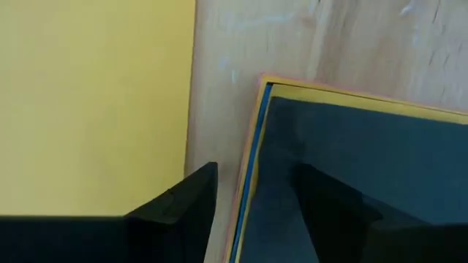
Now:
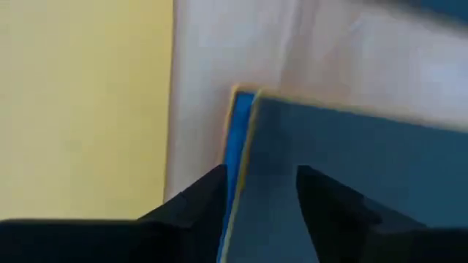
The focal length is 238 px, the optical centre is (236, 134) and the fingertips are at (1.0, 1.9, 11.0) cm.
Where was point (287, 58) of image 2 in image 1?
[326, 42]
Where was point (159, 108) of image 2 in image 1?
[178, 103]
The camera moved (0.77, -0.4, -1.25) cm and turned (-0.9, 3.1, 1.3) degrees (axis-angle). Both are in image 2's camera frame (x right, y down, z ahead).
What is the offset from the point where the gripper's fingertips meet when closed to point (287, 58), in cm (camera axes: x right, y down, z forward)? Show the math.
Same point in image 1: (326, 42)
Lens distortion: small
With the camera's turn undone = (326, 42) rotated by (0.9, -3.1, -1.3) degrees = (310, 38)
Disparity in x = 310 - 287 = 23 px
Pixels from centre = 310 - 236 = 74 px
Depth = (focal length * move right - pixels from centre * move ahead) / disparity = (238 * 0.77 - 74 * (-1.25)) / 23 = (183.26 - (-92.5)) / 23 = 275.76 / 23 = 12.0 cm
Right of the camera = (x - centre x) * depth / focal length = (287 - 236) * 12.0 / 238 = 2.6 cm
Down from the camera = (y - centre y) * depth / focal length = (58 - 134) * 12.0 / 238 = -3.8 cm
From the fingertips = (right, down, depth) - fingertips = (2.6, -3.8, 12.0) - (1.0, 1.9, 11.0) = (1.6, -5.7, 1.0) cm
If I closed now, would that point be between the fingertips? no
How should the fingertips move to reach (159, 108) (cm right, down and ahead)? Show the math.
Same point in image 1: (178, 103)
Lens distortion: small
With the camera's turn undone = (178, 103) rotated by (0.9, -3.1, -1.3) degrees = (163, 100)
Disparity in y = 100 - 108 = -8 px, too small to triangulate
Depth by eye ≈ 12.0 cm
Right of the camera = (x - centre x) * depth / focal length = (159 - 236) * 12.0 / 238 = -3.9 cm
Down from the camera = (y - centre y) * depth / focal length = (108 - 134) * 12.0 / 238 = -1.3 cm
From the fingertips = (right, down, depth) - fingertips = (-3.9, -1.3, 12.0) - (1.0, 1.9, 11.0) = (-4.9, -3.2, 1.0) cm
If I closed now, would that point be between the fingertips? no
